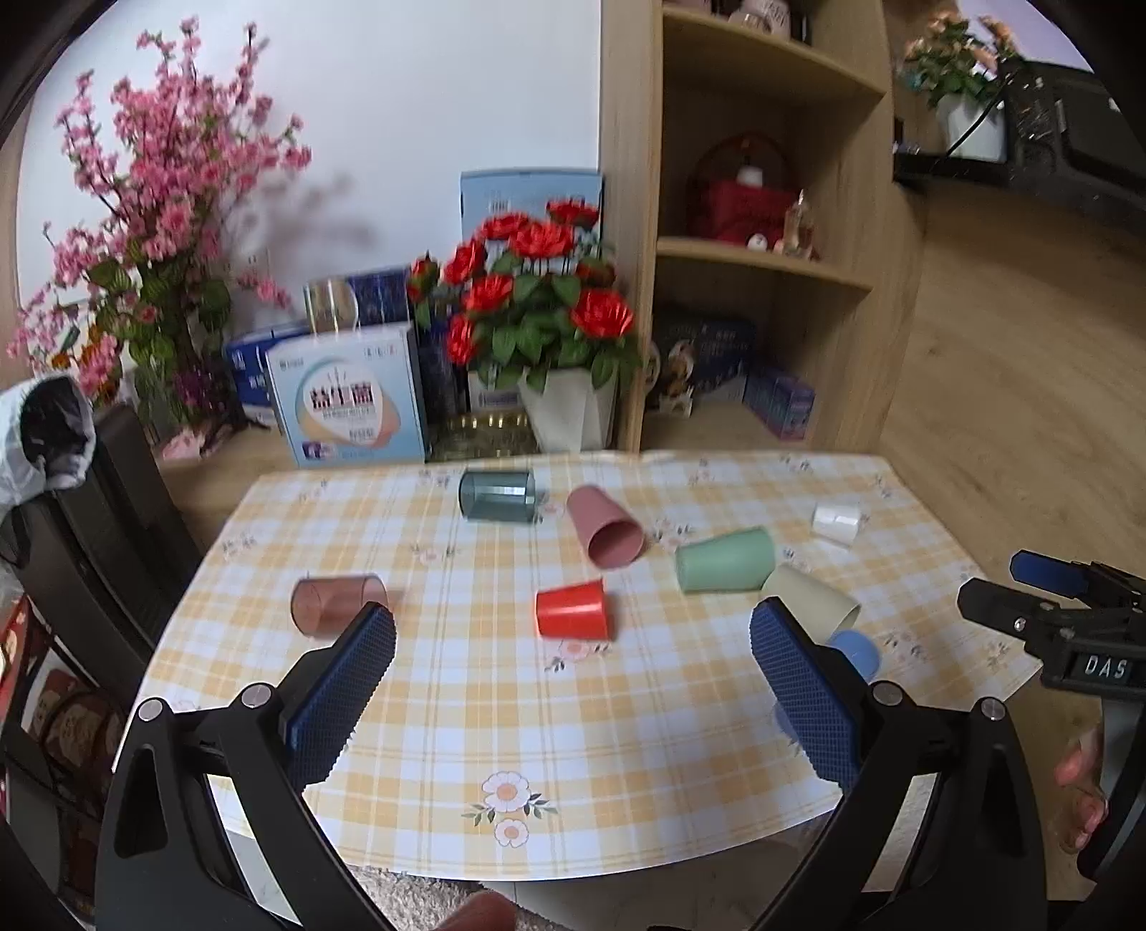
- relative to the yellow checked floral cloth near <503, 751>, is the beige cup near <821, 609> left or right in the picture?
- Right
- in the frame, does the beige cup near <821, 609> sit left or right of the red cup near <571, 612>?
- Right
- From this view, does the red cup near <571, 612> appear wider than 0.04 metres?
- Yes
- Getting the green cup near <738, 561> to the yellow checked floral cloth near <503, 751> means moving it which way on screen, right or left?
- Left
